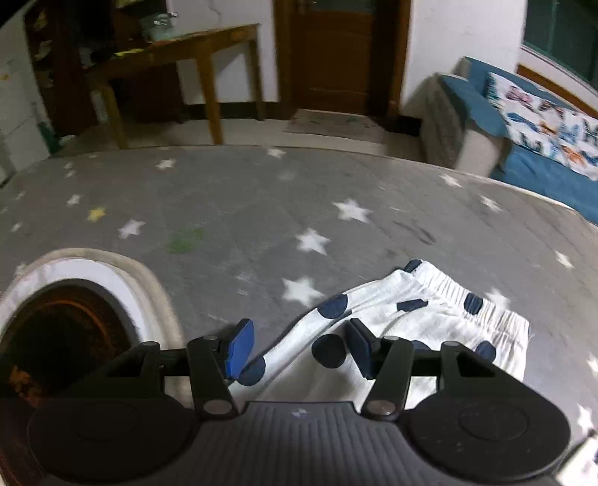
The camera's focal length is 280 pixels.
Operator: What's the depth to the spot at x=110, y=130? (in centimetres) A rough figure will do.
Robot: Somewhere near 216 cm.
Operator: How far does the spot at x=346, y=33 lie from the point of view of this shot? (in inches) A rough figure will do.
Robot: Around 56 in.
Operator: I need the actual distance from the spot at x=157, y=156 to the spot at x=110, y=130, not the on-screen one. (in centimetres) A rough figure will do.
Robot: 284 cm or so.
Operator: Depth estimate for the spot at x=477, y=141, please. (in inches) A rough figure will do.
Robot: 34 in from the camera.
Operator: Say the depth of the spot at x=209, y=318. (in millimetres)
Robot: Close to 169 mm.
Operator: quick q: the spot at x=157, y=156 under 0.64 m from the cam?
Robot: Yes
